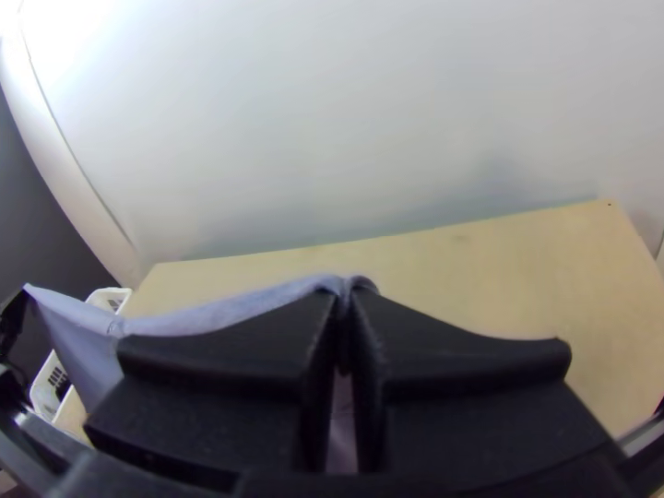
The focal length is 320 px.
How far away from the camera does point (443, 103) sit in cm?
50.7

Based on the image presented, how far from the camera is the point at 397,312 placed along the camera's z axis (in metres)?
0.071

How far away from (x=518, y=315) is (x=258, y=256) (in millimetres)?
550

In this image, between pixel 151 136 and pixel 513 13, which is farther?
pixel 151 136

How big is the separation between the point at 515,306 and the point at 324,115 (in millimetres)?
483

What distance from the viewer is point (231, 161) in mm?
725

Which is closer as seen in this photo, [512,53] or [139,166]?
[512,53]

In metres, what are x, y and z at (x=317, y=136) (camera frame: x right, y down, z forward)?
(-0.031, -0.230, 0.620)

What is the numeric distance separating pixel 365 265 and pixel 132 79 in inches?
29.40

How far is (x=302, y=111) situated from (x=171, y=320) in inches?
20.22

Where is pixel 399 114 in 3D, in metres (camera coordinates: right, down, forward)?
(0.126, -0.249, 0.546)

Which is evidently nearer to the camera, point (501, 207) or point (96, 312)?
point (96, 312)

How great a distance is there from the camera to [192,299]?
69.0cm

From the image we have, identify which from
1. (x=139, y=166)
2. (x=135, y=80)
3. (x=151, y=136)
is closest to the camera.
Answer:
(x=135, y=80)

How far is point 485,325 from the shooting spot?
375 millimetres

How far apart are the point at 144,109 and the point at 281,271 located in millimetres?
573

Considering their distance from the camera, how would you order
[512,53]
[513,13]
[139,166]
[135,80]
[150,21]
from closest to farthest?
1. [513,13]
2. [512,53]
3. [150,21]
4. [135,80]
5. [139,166]

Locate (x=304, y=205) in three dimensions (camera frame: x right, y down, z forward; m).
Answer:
(-0.066, -0.105, 0.758)

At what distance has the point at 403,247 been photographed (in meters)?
0.552

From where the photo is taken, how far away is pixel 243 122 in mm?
639

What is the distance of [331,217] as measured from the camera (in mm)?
762

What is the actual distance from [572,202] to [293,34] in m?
0.684

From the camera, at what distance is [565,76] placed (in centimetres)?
39.0
